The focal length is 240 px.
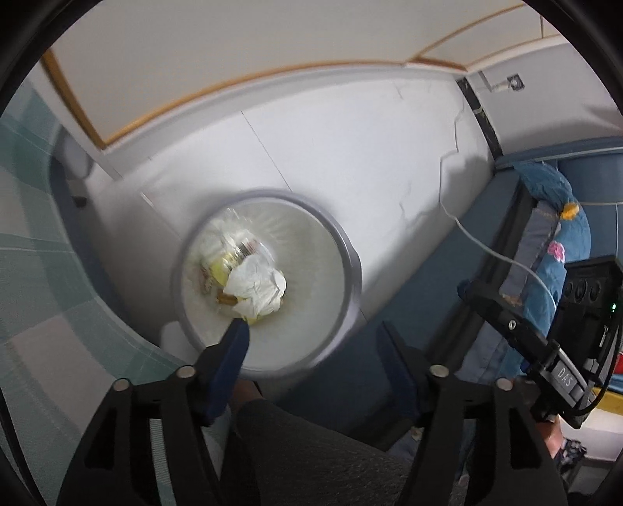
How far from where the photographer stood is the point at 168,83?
210 millimetres

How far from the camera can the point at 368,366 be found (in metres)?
0.421

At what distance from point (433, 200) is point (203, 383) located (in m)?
0.806

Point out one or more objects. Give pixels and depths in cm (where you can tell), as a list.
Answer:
- dark-trousered leg (304, 448)
- round grey-rimmed trash bin (344, 241): 28.0 cm
- white cable (483, 246)
- blue flowered pillow (556, 241)

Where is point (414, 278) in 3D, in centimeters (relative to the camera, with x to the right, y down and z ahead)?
(27.5, 3.2, 59.6)

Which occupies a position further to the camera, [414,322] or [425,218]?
[425,218]

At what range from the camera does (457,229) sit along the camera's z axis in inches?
25.82

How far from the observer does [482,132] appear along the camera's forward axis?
0.944 meters

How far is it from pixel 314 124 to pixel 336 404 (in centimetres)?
60.7

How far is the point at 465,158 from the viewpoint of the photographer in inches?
31.95

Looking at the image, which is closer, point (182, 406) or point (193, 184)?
point (182, 406)

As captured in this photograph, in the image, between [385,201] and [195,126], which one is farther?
[385,201]

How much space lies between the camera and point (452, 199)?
0.744 m

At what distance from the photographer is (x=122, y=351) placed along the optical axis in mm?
162

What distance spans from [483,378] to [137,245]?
0.622 meters

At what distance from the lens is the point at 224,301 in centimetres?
41.0

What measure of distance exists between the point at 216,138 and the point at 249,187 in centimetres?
13.3

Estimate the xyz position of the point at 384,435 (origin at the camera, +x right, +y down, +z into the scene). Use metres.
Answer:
(0.099, 0.226, 0.249)
